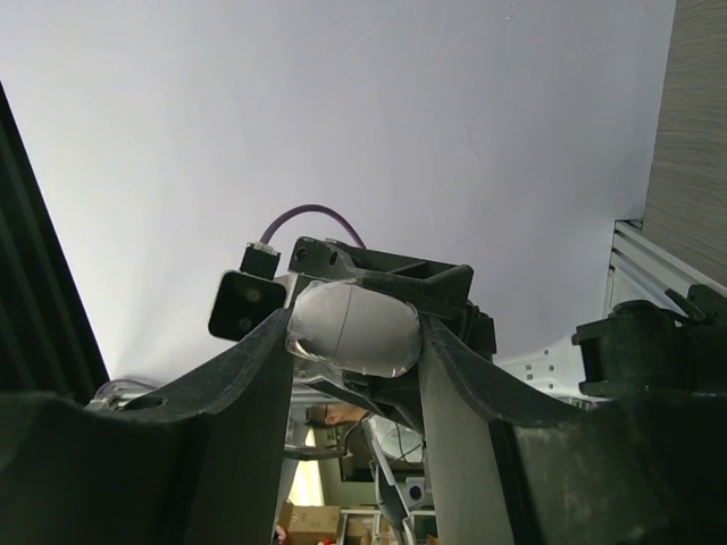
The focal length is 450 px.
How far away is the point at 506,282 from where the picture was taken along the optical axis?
725 mm

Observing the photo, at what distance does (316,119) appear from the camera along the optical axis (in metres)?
0.650

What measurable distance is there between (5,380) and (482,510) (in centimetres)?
233.3

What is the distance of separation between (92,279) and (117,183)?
0.635 feet

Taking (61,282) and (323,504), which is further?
(323,504)

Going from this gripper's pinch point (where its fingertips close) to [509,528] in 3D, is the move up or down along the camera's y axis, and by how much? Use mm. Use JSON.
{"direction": "down", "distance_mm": 19}

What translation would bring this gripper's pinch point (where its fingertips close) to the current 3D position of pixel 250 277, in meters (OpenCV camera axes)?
(-0.066, -0.015, 0.119)

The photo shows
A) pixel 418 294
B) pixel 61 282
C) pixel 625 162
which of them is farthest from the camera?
pixel 61 282

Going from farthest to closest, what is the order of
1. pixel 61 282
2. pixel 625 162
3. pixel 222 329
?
pixel 61 282 > pixel 625 162 > pixel 222 329

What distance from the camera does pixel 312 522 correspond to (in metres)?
3.864

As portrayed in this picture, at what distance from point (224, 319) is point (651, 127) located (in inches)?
25.21

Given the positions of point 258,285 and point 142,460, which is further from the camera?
point 258,285

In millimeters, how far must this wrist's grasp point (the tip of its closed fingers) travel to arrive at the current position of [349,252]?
89

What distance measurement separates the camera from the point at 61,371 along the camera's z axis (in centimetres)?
205.9

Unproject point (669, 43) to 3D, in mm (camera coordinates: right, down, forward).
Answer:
(360, -270, 520)

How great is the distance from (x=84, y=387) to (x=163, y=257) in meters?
1.864

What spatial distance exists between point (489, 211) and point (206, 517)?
0.663 metres

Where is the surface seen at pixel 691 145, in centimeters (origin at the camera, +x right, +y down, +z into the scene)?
(35.6, -13.8, 48.0)

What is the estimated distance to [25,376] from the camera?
1.895 m

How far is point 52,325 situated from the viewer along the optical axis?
2005 mm

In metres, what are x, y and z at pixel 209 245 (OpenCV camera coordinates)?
(-0.260, -0.044, 0.741)

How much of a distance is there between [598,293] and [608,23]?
1.289 ft

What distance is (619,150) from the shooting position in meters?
0.631

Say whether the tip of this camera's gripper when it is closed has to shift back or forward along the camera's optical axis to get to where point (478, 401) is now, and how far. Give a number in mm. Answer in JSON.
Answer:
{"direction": "back", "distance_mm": 74}

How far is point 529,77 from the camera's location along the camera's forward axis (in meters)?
0.606

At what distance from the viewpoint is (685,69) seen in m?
0.485
